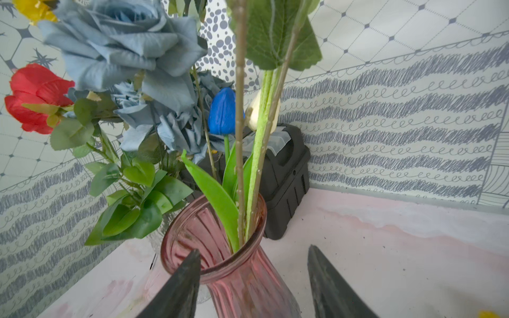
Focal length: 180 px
Does the ray from the fingers go within 4 cm of the blue tulip located at (221, 117)?
No.
Does the ray from the fingers go within 4.5 cm of the pink vase?
No.
Left or right of the gripper: the long tan-green stem located at (299, 12)?
That's right.
Distance of the green leaf located at (71, 134) from the gripper fingertips? Answer in cm.
Looks like 27.9 cm.
